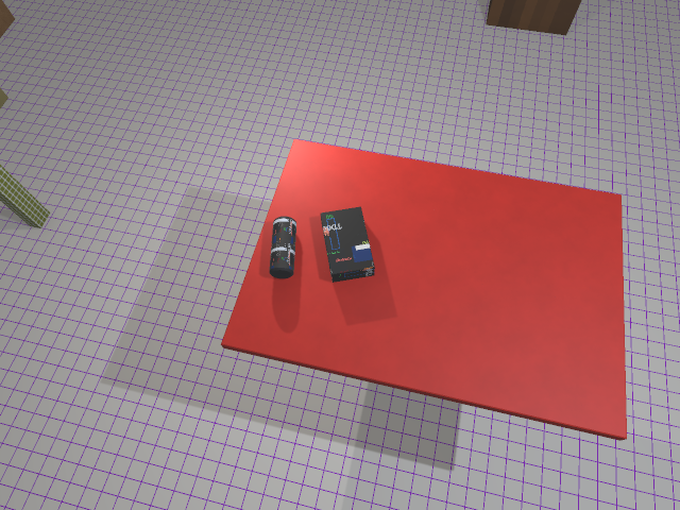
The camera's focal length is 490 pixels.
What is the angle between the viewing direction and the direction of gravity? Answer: Approx. 27°.
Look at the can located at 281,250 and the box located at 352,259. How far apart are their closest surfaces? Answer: Approx. 5.6 cm.
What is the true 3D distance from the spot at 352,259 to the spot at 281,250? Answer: Approx. 15.5 cm.
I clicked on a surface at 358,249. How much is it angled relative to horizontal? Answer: Approx. 0°.
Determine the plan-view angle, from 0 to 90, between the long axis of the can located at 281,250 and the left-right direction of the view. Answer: Approx. 89°.
